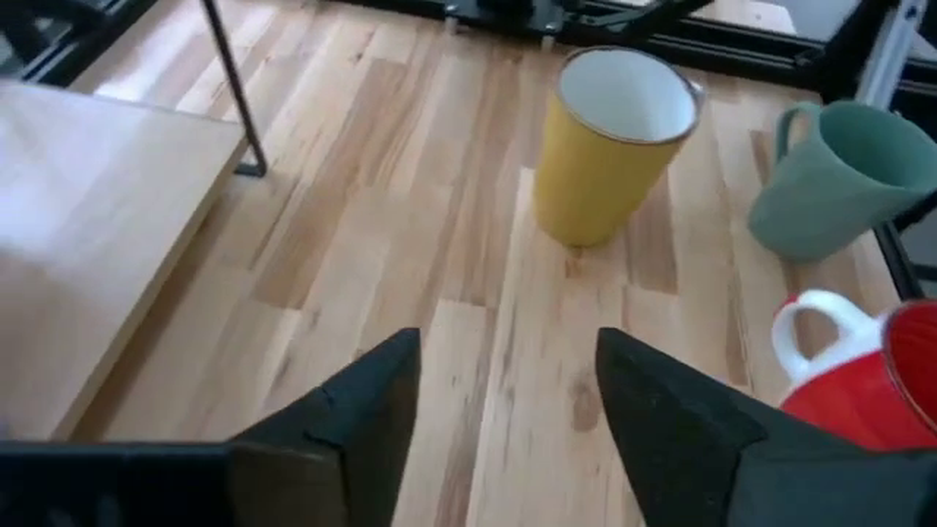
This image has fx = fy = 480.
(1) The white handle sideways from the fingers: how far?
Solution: Right 185 mm.
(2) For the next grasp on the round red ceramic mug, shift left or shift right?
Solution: Right.
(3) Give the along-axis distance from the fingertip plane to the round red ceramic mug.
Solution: 102 mm.
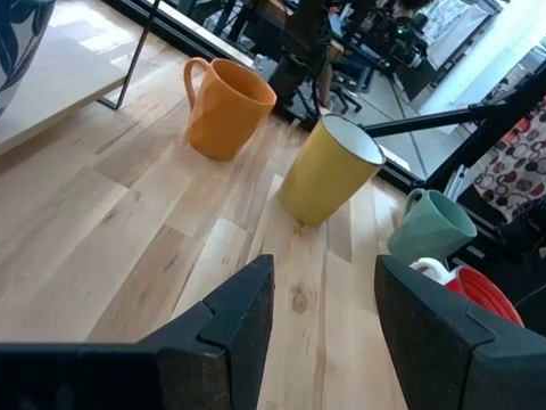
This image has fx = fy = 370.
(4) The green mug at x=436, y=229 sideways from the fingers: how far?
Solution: Right 177 mm.
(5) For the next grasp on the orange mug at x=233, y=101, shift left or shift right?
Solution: Left.
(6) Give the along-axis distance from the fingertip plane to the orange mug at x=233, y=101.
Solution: 331 mm.
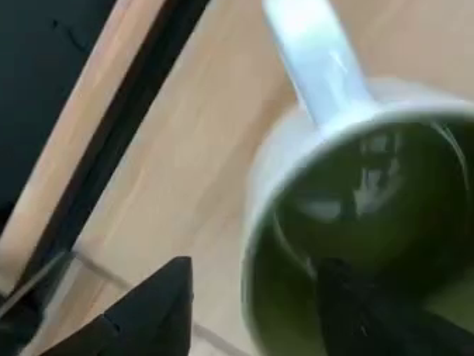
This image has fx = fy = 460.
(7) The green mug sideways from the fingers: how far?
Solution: Right 68 mm.
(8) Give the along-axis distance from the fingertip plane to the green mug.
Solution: 81 mm.
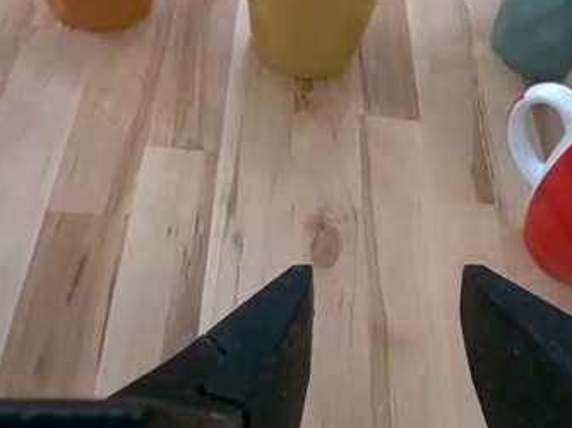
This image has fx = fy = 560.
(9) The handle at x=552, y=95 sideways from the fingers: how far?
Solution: Right 101 mm.
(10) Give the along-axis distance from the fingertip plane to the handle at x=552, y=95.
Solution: 201 mm.
